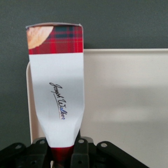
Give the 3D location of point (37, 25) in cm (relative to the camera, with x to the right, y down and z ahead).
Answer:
(-3.2, -4.0, 9.1)

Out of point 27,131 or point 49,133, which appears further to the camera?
point 27,131

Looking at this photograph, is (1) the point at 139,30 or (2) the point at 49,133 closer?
(2) the point at 49,133

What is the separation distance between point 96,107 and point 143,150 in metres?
0.108

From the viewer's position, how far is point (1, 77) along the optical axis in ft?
0.639

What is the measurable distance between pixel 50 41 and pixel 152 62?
168mm

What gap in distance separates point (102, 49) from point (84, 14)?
0.181 feet

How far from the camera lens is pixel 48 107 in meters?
0.108

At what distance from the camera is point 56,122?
0.111 meters

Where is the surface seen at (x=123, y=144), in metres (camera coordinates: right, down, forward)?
(0.064, 0.099, 0.224)

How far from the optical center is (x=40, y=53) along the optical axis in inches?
3.84

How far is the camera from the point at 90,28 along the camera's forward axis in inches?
7.63

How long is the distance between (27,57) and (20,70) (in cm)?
2.2

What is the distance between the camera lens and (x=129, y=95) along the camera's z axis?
0.698 feet

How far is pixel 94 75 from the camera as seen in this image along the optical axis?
0.671 ft

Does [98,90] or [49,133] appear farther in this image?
[98,90]

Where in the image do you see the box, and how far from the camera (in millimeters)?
(57,91), 106 millimeters

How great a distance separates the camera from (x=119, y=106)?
21.5cm
